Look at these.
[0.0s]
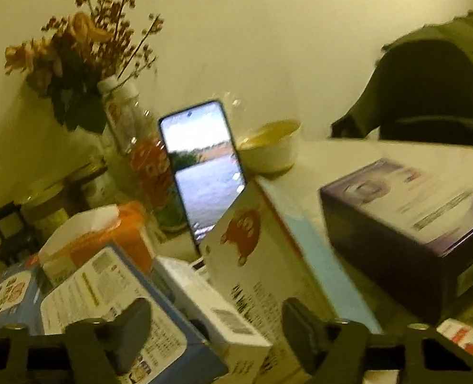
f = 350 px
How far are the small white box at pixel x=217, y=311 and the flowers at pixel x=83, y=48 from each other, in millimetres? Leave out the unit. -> 442
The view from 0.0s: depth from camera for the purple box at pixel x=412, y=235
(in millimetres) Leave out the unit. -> 208
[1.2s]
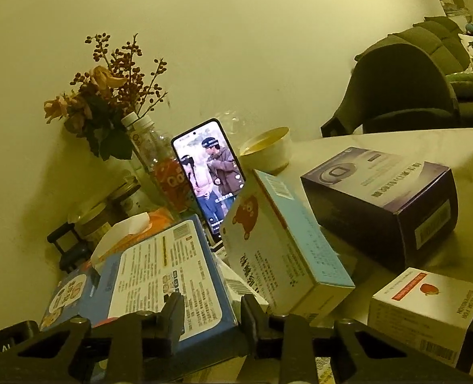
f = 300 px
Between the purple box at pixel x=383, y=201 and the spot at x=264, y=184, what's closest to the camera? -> purple box at pixel x=383, y=201
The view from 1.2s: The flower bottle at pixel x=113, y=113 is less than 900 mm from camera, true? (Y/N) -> Y.
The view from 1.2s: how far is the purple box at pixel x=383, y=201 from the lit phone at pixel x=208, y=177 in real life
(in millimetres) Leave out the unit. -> 245
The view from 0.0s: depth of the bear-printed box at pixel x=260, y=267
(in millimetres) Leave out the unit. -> 233
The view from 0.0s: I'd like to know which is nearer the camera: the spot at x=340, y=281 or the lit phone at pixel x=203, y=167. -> spot at x=340, y=281
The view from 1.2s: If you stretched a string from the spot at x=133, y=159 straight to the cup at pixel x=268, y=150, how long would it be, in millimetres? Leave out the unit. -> 285
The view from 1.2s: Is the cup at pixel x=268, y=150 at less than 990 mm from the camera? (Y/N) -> Y.
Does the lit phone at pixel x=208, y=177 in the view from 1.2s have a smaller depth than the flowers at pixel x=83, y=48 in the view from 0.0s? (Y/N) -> Y.
